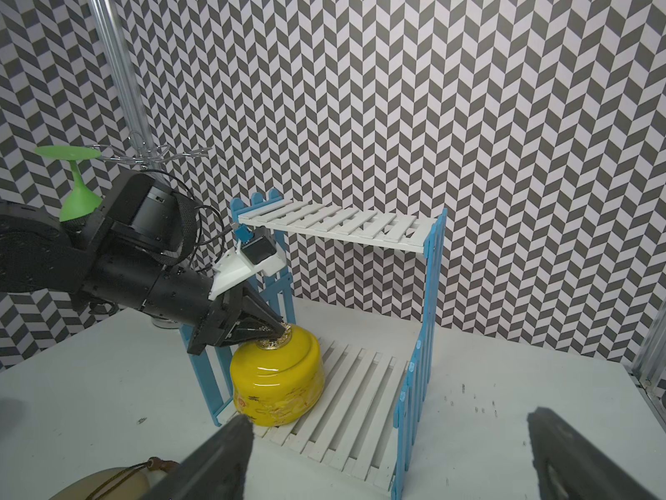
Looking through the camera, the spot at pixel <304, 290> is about 735 mm away.
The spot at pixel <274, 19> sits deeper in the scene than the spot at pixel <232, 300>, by 198 mm.
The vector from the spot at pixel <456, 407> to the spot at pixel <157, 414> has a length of 470 mm.
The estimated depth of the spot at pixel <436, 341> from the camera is 572 mm.
